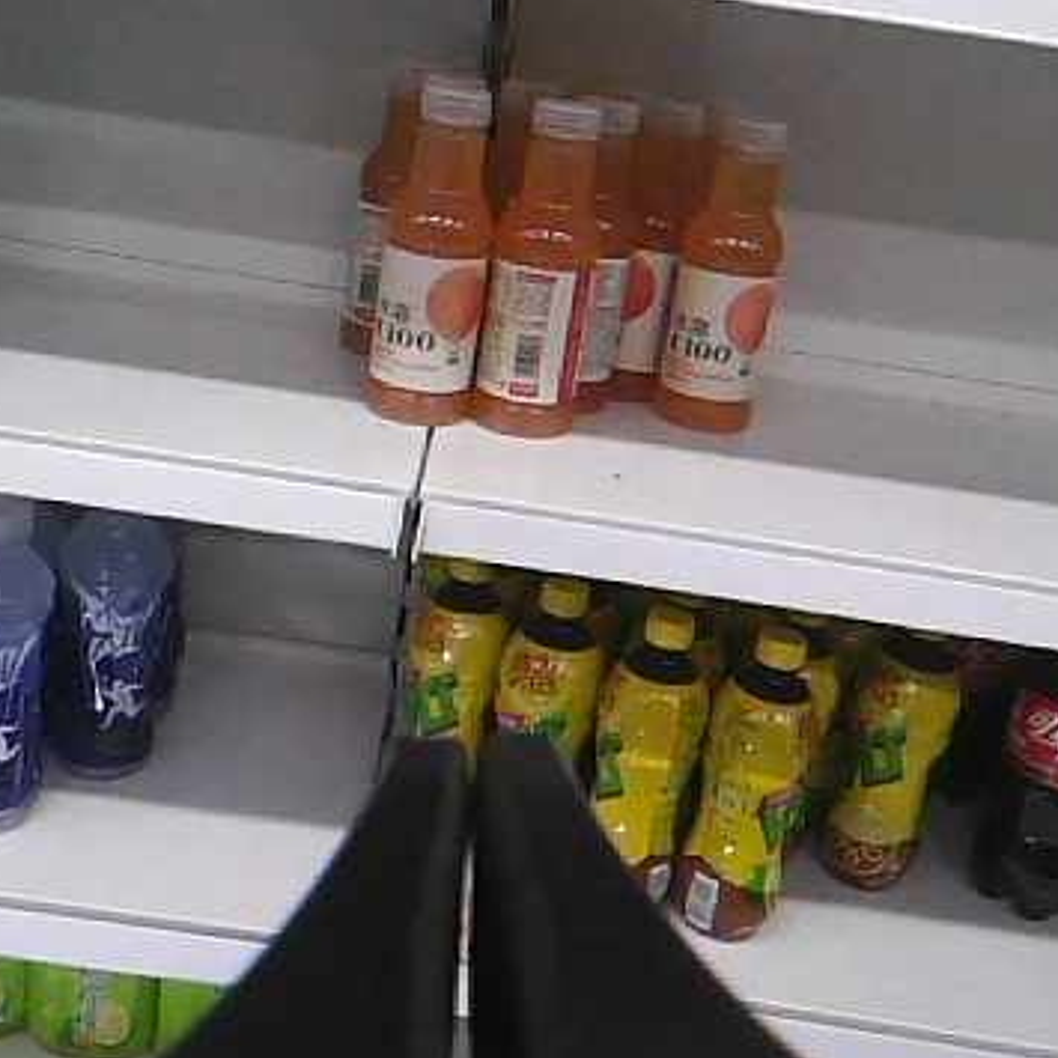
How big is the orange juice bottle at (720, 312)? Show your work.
Actual span: about 19.7 cm
Endpoints: (697, 429), (759, 119)
Apparent span = sqrt((759 - 697)^2 + (429 - 119)^2) = 316 px
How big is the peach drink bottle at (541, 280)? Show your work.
Actual span: about 19.5 cm
Endpoints: (519, 432), (568, 102)
Apparent span = sqrt((568 - 519)^2 + (432 - 102)^2) = 334 px
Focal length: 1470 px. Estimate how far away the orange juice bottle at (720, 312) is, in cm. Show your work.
Depth = focal length * actual span / apparent span = 1470 * 19.7 / 316 = 91.6 cm
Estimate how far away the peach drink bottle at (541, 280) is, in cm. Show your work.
Depth = focal length * actual span / apparent span = 1470 * 19.5 / 334 = 85.8 cm
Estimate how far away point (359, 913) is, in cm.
8.8
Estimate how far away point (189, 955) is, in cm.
89.1
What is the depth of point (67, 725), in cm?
100.6
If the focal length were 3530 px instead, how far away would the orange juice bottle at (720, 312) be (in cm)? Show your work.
Depth = focal length * actual span / apparent span = 3530 * 19.7 / 316 = 220.1 cm
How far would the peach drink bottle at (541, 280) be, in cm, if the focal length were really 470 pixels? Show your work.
Depth = focal length * actual span / apparent span = 470 * 19.5 / 334 = 27.4 cm
